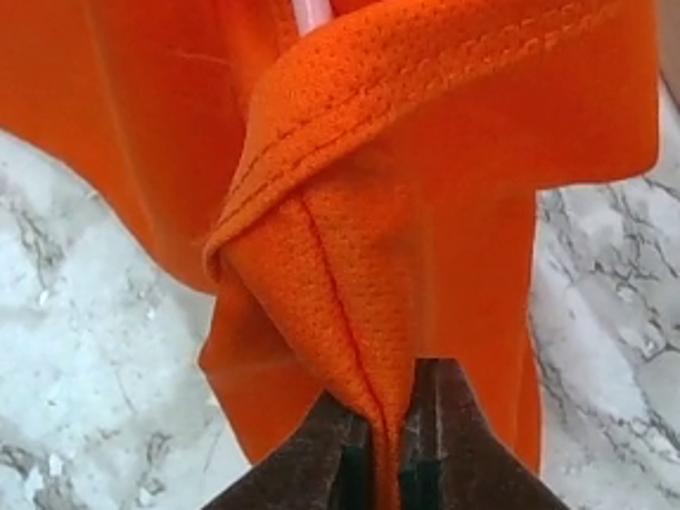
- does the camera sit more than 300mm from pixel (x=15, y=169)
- Yes.
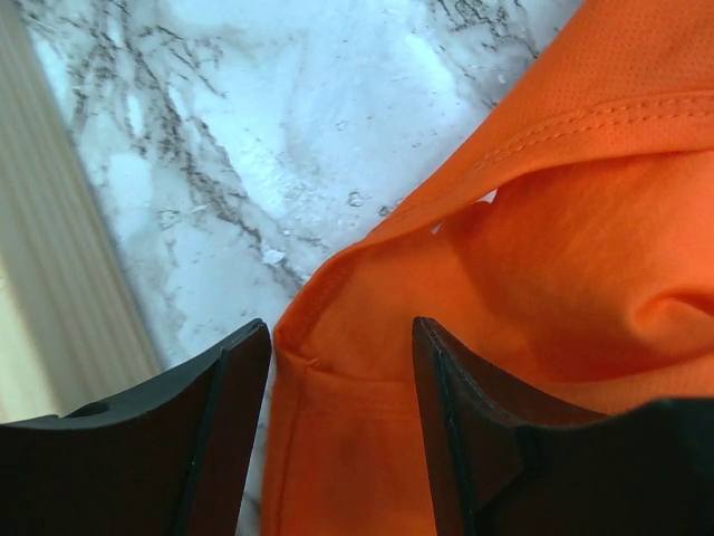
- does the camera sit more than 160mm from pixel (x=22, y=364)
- No.
